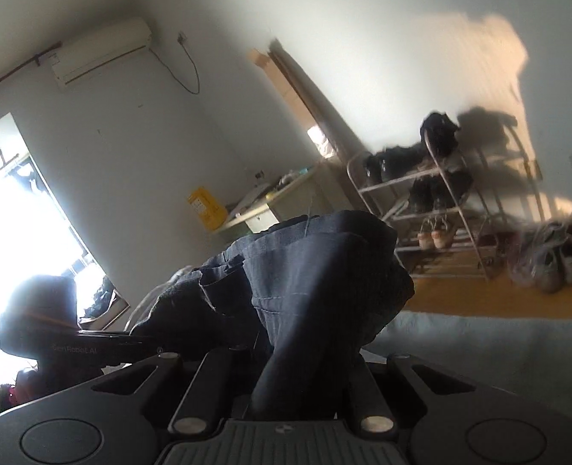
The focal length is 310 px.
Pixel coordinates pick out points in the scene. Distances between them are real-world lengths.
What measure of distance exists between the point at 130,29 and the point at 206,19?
2.608ft

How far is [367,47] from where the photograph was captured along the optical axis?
3.440ft

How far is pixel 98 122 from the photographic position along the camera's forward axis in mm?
1864

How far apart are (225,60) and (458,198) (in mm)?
1465

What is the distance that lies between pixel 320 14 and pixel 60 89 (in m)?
1.870

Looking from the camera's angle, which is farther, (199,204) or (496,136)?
(199,204)

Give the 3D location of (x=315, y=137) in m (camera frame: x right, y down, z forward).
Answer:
(0.140, -0.451, 1.484)

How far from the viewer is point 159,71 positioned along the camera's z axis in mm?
2092

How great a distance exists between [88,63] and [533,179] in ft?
8.421

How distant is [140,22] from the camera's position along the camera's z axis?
6.065 ft

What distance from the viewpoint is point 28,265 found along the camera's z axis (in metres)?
2.051

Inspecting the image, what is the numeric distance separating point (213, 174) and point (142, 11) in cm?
145.2

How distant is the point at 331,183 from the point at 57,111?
194.8 centimetres

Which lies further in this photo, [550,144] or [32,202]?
[32,202]

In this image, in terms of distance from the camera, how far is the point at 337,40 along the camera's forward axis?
44.03 inches

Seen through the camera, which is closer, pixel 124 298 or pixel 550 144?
pixel 550 144

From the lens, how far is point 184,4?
152.7 cm

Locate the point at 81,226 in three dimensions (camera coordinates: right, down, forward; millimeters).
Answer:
(-1299, -66, 1750)

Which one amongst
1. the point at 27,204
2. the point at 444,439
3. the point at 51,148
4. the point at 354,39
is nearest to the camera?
the point at 444,439

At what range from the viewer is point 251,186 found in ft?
6.934

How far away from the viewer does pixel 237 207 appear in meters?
1.913

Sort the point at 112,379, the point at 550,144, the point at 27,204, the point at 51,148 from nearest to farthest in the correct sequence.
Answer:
the point at 112,379
the point at 550,144
the point at 51,148
the point at 27,204

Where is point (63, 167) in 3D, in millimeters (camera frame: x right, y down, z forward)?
(-1469, -464, 1728)
